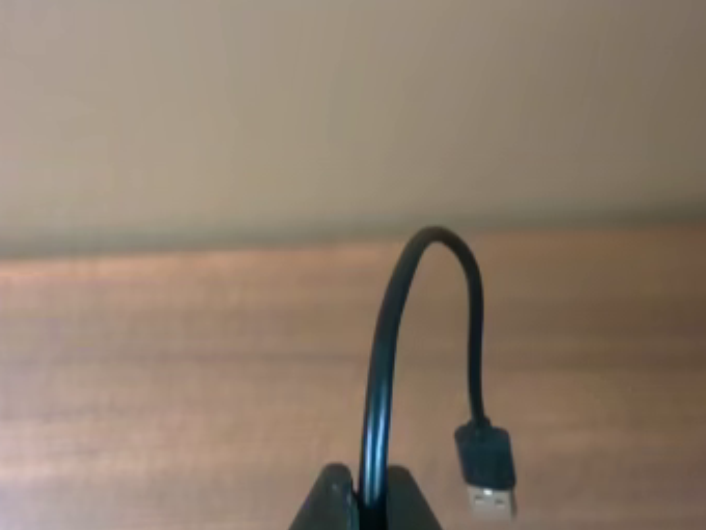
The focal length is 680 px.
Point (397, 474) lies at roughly 88 millimetres from the camera.
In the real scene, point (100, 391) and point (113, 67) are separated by 208 millimetres, point to point.
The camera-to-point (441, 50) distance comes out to 430 millimetres.
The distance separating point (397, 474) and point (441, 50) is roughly 383 millimetres.
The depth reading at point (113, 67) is 419 millimetres.
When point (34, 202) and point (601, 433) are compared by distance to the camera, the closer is point (601, 433).
